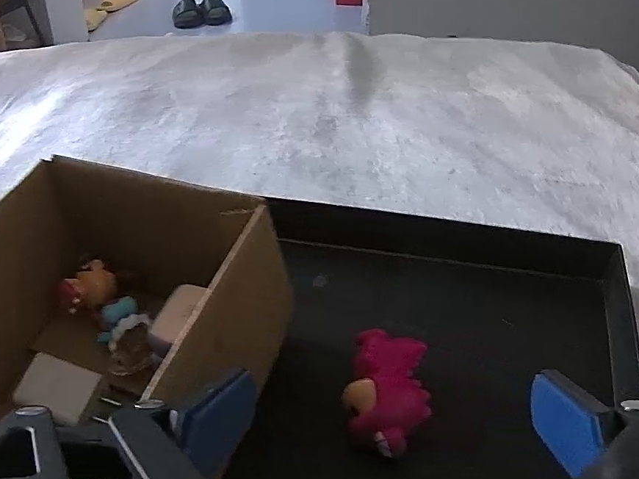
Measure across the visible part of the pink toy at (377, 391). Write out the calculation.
Physical span ≈ 3.9 cm
Opposite edges: (349, 384), (427, 404)
Span in pixels = √((427 − 349)² + (404 − 384)²) = 81 px
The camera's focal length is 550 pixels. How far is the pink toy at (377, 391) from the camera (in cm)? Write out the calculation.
Distance = focal length × physical span / span in pixels = 550 × 3.9 / 81 = 26.5 cm
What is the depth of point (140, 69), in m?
0.622
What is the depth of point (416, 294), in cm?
34.0
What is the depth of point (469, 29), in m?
1.558
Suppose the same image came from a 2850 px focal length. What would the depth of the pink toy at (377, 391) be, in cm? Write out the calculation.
Distance = focal length × physical span / span in pixels = 2850 × 3.9 / 81 = 137.2 cm
